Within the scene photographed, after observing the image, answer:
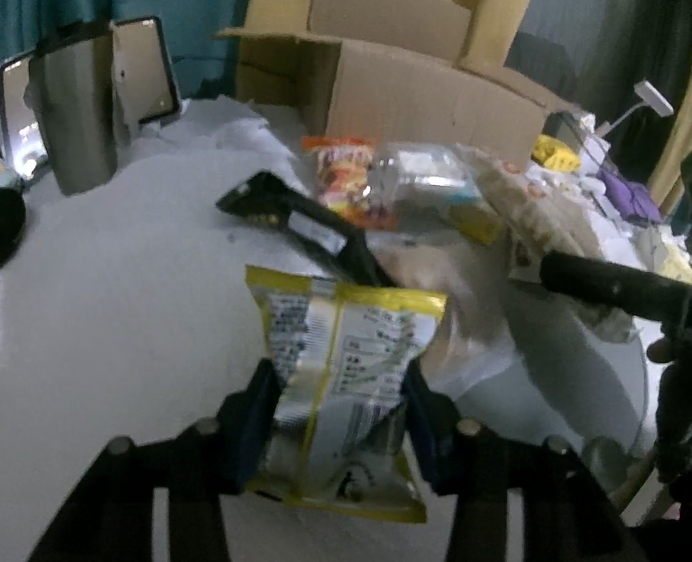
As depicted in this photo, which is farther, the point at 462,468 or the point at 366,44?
the point at 366,44

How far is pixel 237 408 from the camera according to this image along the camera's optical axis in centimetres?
8.5

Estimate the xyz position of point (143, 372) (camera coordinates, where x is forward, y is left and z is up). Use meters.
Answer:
(0.129, 0.102, -0.046)

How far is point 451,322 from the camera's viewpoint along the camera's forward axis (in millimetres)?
143

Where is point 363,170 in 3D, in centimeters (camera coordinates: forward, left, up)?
(23.8, -1.4, 8.8)

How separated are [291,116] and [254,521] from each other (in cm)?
45.1

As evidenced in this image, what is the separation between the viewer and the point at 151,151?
10.76 inches

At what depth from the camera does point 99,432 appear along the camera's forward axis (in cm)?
10.1

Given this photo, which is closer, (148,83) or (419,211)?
(419,211)

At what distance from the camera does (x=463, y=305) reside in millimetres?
146

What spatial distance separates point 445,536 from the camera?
102 mm

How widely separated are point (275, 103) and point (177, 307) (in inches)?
16.21

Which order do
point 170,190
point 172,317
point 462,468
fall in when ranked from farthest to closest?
point 170,190 → point 172,317 → point 462,468

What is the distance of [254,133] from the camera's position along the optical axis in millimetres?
328

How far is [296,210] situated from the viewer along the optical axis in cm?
19.2

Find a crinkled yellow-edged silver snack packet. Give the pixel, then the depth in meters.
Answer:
(343, 389), 0.100 meters

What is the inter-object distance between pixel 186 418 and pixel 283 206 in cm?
14.0

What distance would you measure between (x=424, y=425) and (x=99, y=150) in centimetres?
32.5
